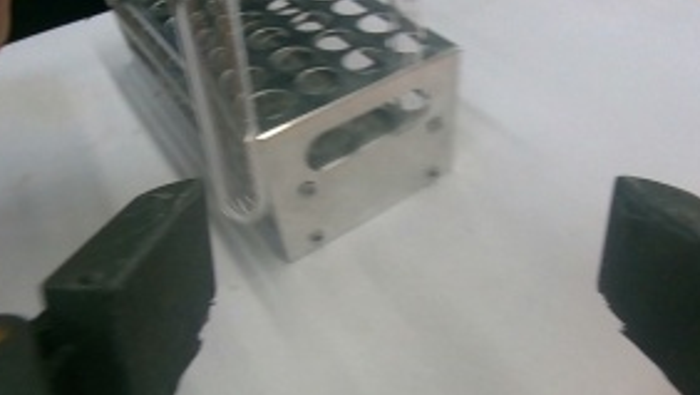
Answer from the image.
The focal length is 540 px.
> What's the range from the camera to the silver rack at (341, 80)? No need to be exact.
9 inches
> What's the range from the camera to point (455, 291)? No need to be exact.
9 inches
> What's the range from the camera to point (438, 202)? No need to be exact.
11 inches
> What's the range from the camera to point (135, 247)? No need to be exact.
3 inches
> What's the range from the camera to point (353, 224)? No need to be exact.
10 inches
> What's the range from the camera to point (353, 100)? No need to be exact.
9 inches
